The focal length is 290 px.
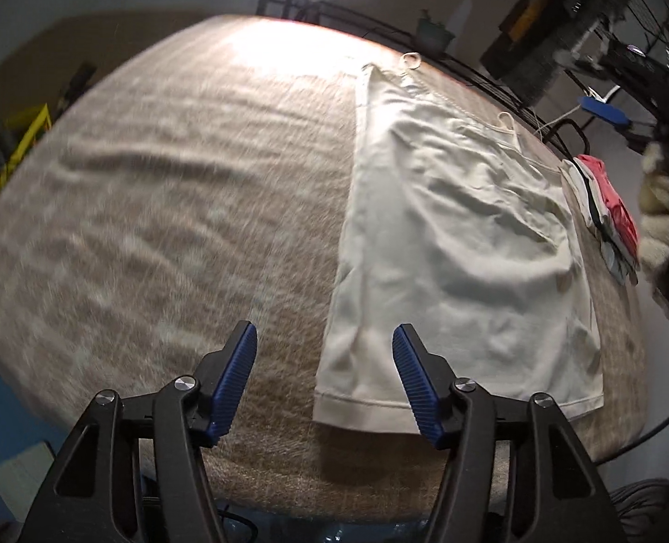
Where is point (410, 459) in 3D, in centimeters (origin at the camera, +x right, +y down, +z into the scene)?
(4.6, 11.3, 14.0)

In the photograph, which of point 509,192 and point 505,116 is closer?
point 509,192

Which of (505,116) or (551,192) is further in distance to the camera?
(505,116)

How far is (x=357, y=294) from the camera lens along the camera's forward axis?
171 mm

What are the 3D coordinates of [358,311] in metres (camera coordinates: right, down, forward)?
(0.014, 0.023, 0.164)

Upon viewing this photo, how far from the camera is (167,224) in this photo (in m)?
0.162

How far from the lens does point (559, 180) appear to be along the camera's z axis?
36.7 centimetres

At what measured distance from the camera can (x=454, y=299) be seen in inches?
7.62

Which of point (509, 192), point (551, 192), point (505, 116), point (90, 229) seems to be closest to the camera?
point (90, 229)

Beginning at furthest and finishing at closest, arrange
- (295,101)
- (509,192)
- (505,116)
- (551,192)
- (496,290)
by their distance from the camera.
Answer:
1. (505,116)
2. (551,192)
3. (509,192)
4. (295,101)
5. (496,290)

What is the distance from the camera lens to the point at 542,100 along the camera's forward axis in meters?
1.087

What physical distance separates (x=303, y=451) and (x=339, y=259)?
117 mm

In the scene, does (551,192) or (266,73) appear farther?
(551,192)

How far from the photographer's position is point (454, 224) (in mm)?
229

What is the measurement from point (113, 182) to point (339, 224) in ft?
0.579

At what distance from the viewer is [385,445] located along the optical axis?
14.1 centimetres

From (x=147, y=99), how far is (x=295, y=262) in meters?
0.242

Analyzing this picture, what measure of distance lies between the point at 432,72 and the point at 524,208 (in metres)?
0.335

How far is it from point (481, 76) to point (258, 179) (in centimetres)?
133.6

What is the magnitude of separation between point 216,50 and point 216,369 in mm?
407

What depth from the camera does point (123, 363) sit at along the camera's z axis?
119 millimetres

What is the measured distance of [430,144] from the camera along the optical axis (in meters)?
0.281

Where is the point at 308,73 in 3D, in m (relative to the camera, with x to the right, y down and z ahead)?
(-0.030, -0.240, 0.287)
